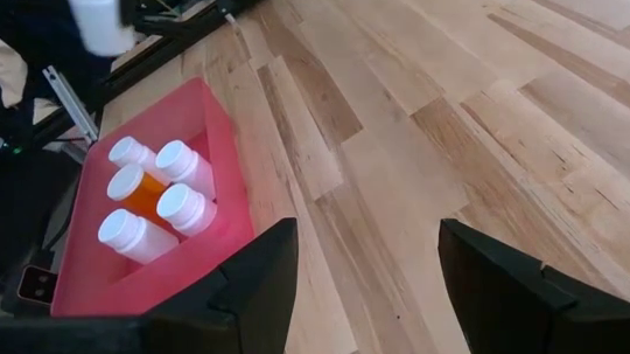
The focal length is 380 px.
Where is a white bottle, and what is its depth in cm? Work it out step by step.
Position in the image: (138, 238)
Edge pixels: (127, 256), (147, 221)
Size in pixels = √((147 − 127)² + (256 − 221)²) = 40 px
True size ≈ 3.8 cm
Distance from the camera = focal length × true size ÷ size in pixels = 380 × 3.8 ÷ 40 = 36.1 cm
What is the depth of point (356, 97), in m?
0.431
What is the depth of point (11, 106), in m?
0.728
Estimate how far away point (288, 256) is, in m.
0.091
